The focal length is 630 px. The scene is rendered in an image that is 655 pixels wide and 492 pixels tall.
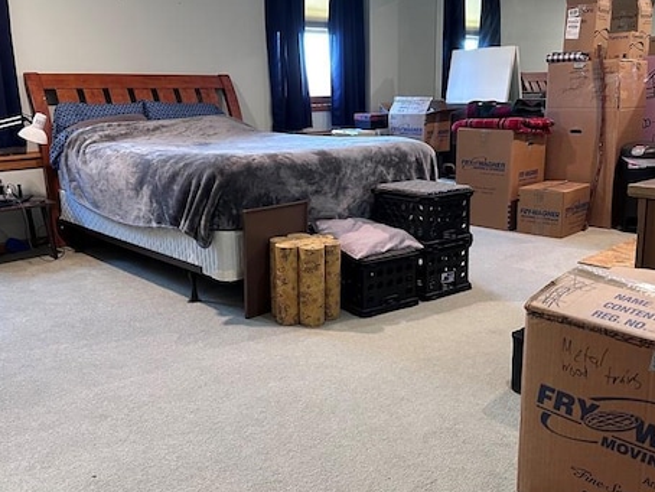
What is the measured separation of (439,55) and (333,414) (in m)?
5.97

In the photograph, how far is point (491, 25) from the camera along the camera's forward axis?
7625 millimetres

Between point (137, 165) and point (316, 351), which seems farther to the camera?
point (137, 165)

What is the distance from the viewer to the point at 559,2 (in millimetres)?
8176

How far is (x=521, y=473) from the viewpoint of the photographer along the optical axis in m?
1.13

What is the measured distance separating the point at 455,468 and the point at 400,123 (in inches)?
200

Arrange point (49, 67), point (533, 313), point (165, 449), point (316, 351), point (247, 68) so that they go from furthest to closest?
1. point (247, 68)
2. point (49, 67)
3. point (316, 351)
4. point (165, 449)
5. point (533, 313)

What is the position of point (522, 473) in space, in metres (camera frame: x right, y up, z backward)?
(0.34, -0.40, -1.13)

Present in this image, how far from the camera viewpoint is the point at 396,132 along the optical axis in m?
6.63

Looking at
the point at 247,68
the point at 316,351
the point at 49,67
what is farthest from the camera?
the point at 247,68

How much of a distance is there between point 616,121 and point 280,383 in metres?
3.73

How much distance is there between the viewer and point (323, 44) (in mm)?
6670

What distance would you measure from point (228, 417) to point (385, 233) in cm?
144

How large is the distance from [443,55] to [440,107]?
106 cm

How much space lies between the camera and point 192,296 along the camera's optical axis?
3515mm

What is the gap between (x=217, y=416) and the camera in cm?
225

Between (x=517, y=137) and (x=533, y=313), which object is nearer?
(x=533, y=313)

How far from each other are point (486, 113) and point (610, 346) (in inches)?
219

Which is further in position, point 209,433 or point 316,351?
point 316,351

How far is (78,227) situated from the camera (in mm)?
4552

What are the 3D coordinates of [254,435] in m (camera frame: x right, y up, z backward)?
(-0.24, -0.63, -2.12)

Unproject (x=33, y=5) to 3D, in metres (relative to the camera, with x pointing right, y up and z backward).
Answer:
(-2.24, 1.84, -4.75)

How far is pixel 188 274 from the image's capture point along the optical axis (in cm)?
401
